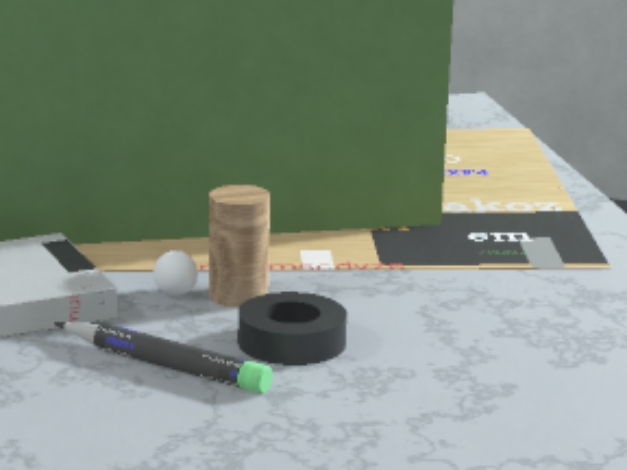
Query: i need the depth for the ball at <175, 273>
Result: 1.16 meters
Query: i need the depth for pixel <271, 340>
Result: 1.08 meters
Query: i need the depth for pixel <229, 179>
Result: 1.26 meters
Query: i need the depth for pixel <355, 118>
Result: 1.26 meters
